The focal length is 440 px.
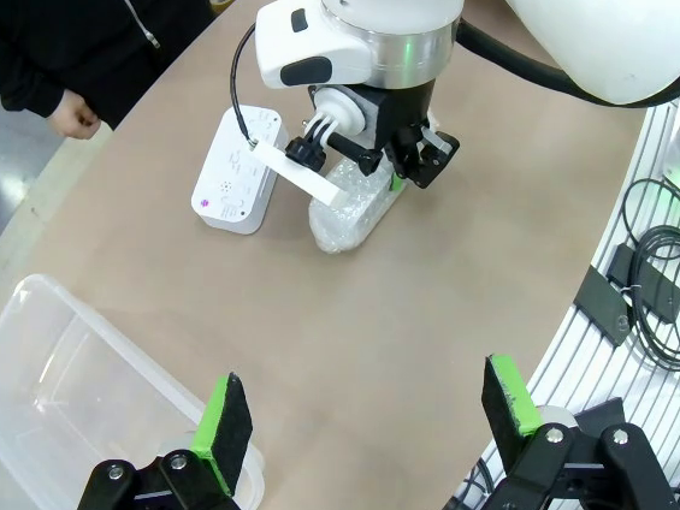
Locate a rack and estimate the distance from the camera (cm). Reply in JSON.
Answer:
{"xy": [567, 374], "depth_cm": 55.7}

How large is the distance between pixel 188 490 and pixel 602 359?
2.104ft

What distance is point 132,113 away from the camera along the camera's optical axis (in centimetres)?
52.6

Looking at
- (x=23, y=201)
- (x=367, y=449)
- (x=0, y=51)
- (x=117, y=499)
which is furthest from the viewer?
(x=23, y=201)

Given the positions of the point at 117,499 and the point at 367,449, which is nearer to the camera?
the point at 117,499

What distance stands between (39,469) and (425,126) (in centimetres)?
52.7

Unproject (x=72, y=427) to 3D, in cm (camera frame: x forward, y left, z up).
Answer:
(43.5, 32.7, -21.2)

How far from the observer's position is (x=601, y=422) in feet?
1.696

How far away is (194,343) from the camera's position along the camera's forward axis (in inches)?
17.76

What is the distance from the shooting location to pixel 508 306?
0.441 m

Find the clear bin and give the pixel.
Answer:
[61, 368]

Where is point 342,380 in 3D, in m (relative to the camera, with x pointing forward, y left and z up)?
(0.435, -0.003, -0.129)

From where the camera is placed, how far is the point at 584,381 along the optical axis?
551 millimetres

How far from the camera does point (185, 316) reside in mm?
458

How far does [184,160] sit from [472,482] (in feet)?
1.859

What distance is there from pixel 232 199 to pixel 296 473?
29.3cm

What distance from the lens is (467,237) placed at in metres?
0.461

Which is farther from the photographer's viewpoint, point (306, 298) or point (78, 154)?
point (78, 154)

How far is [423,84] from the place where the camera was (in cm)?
27.8
